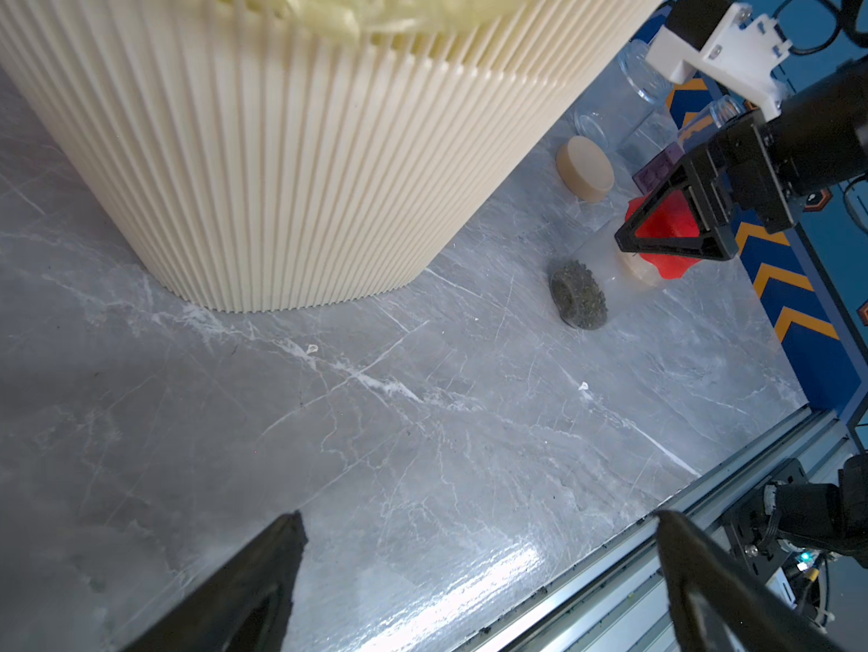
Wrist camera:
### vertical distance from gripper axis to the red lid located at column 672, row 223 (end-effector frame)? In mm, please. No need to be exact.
Up: 29 mm

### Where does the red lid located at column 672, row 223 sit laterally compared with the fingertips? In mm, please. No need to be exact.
Right: 135 mm

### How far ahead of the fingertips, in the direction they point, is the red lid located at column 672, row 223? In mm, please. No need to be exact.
203 mm

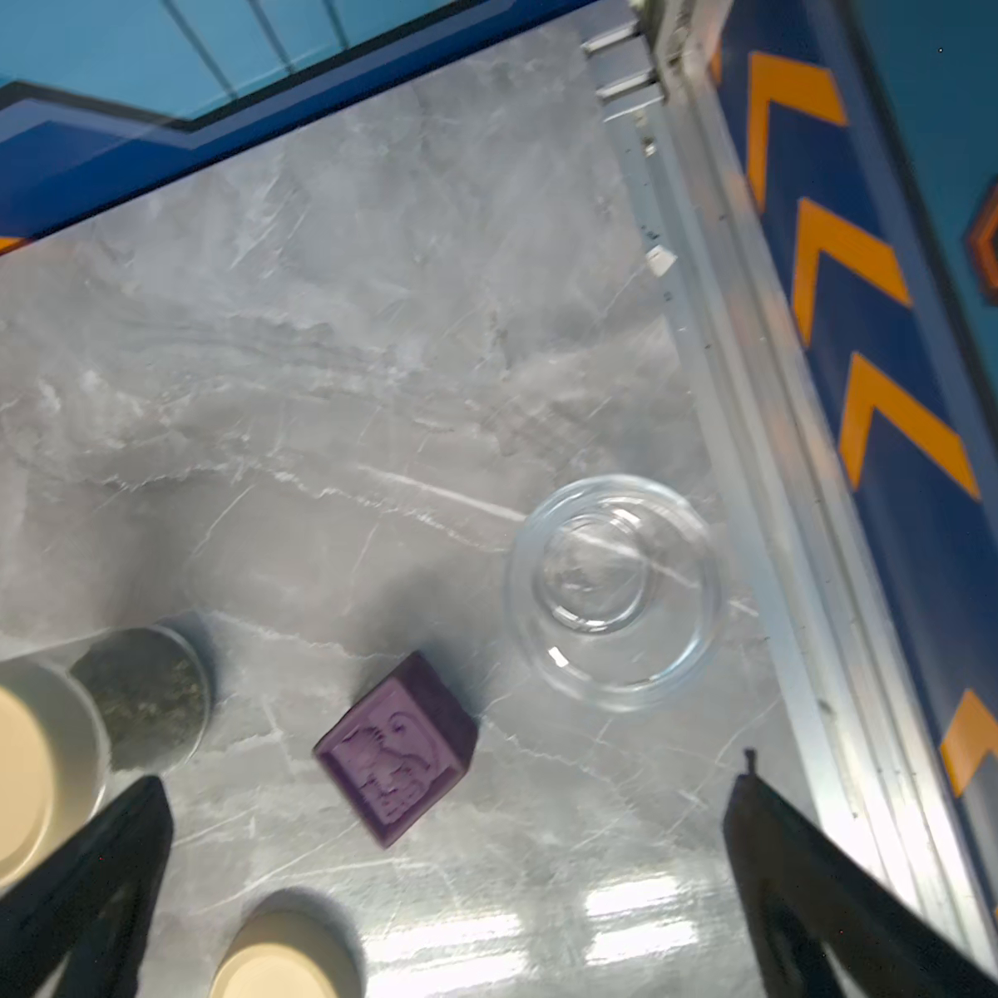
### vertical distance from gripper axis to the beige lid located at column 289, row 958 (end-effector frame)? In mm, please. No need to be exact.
Down: 262 mm

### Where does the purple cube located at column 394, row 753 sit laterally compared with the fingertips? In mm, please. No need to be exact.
Left: 26 mm

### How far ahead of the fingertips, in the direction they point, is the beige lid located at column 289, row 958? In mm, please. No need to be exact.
102 mm

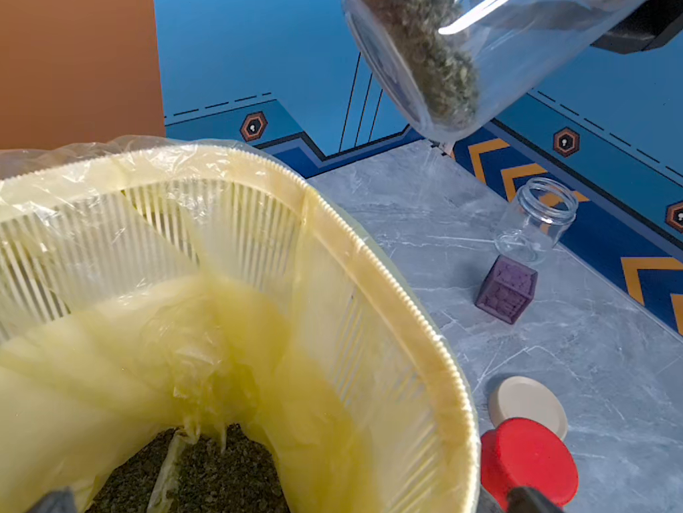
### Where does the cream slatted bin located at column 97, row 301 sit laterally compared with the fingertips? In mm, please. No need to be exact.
Left: 126 mm

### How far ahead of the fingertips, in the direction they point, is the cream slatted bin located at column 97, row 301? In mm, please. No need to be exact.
182 mm

